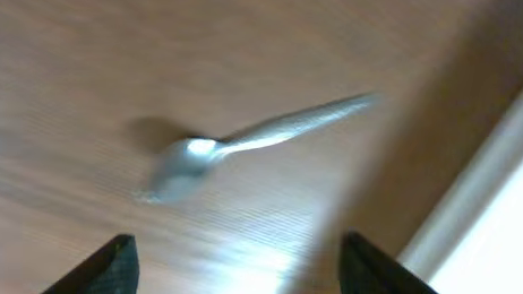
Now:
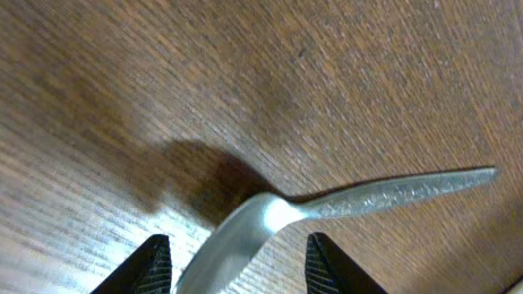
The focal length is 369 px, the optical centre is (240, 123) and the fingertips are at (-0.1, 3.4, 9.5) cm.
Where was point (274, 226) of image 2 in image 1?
[210, 158]
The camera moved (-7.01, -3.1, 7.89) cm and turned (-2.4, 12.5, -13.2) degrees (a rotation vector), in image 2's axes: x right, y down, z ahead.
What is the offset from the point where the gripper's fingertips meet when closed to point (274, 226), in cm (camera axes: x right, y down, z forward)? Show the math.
In image 1: (210, 158)
Lens distortion: small
Without the rotation = (210, 158) rotated by (2.4, -12.5, 13.2) degrees = (121, 126)
Shift in x = 121 − 274 = -153 px
Pixels from centre = 121 − 240 = -119 px
Depth = (focal length × move right − pixels from centre × move ahead) ÷ shift = (369 × (-7.01) − (-119) × 7.89) ÷ (-153) = (-2586.69 − (-938.91)) ÷ (-153) = -1647.78 ÷ (-153) = 10.8 cm
Right of the camera = (x − centre x) × depth ÷ focal length = (274 − 240) × 10.8 ÷ 369 = 1.0 cm
Down from the camera = (y − centre y) × depth ÷ focal length = (226 − 123) × 10.8 ÷ 369 = 3.0 cm
Offset = (right, down, depth) − fingertips = (1.0, 3.0, 10.8) − (-0.1, 3.4, 9.5) = (1.1, -0.4, 1.3) cm
Would the fingertips close on that exact spot? maybe
